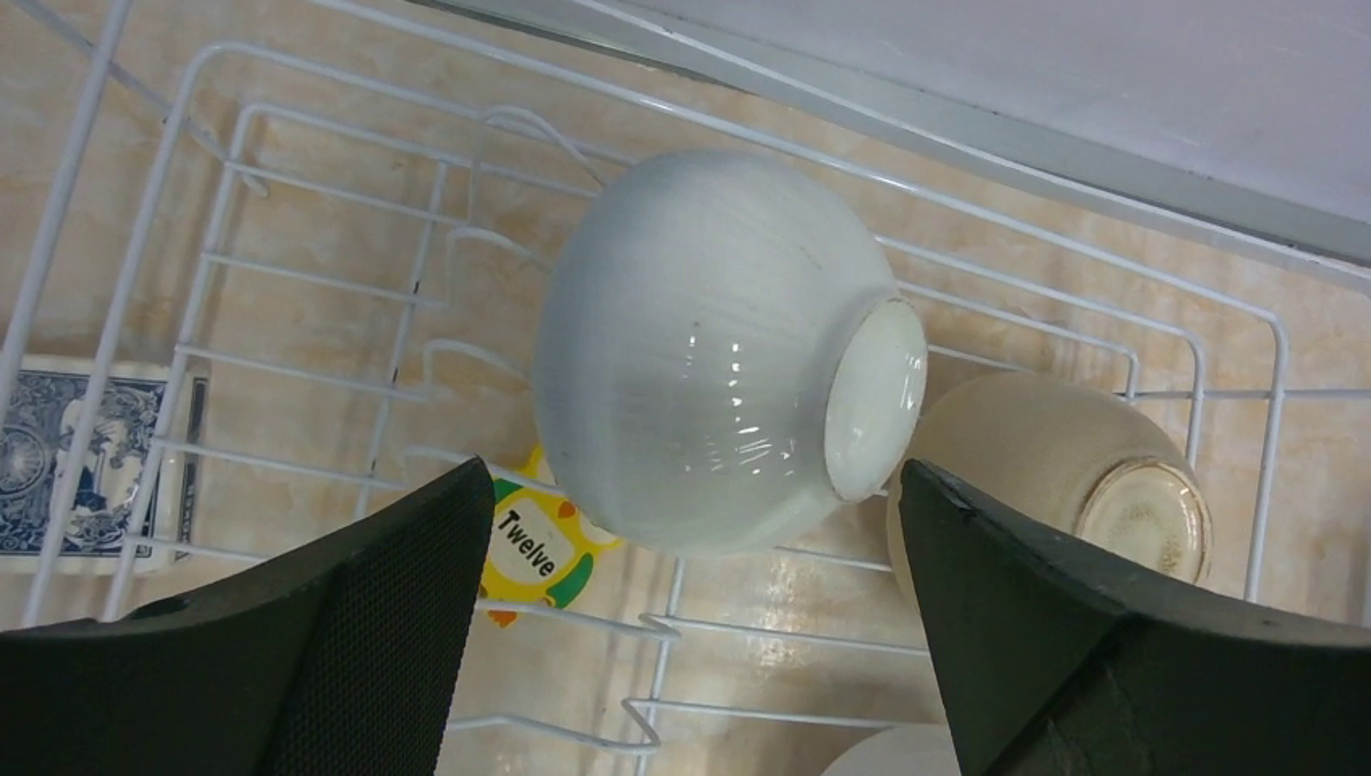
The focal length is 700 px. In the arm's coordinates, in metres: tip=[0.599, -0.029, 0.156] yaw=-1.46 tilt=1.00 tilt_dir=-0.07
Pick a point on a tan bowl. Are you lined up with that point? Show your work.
Tan bowl: at (1053, 455)
Spot straight below the gripper: (680, 477)
Error right in the picture ≈ 0.136 m
Error up in the picture ≈ 0.006 m
Picture right, in the arm's axes = (cos(yaw), sin(yaw)) = (cos(-1.46), sin(-1.46)) = (0.111, -0.994)
Picture up, in the arm's axes = (-sin(yaw), cos(yaw)) = (0.994, 0.111)
Move = error right * picture right + error up * picture up = 0.136 * (0.111, -0.994) + 0.006 * (0.994, 0.111) = (0.021, -0.135) m
Target = tip + move = (0.599, -0.029) + (0.021, -0.135) = (0.620, -0.164) m
Length of the move = sqrt(0.021^2 + (-0.135)^2) = 0.137 m
Lined up (within 0.02 m)? 0.137 >= 0.02, so no
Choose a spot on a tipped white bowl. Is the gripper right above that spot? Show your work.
Tipped white bowl: at (713, 358)
Spot straight below the gripper: (680, 477)
Error right in the picture ≈ 0.005 m
Error up in the picture ≈ 0.027 m
Picture right, in the arm's axes = (cos(yaw), sin(yaw)) = (cos(-1.46), sin(-1.46)) = (0.111, -0.994)
Picture up, in the arm's axes = (-sin(yaw), cos(yaw)) = (0.994, 0.111)
Move = error right * picture right + error up * picture up = 0.005 * (0.111, -0.994) + 0.027 * (0.994, 0.111) = (0.027, -0.002) m
Target = tip + move = (0.599, -0.029) + (0.027, -0.002) = (0.626, -0.031) m
Length of the move = sqrt(0.027^2 + (-0.002)^2) = 0.027 m
Lined up (within 0.02 m)? 0.027 >= 0.02, so no
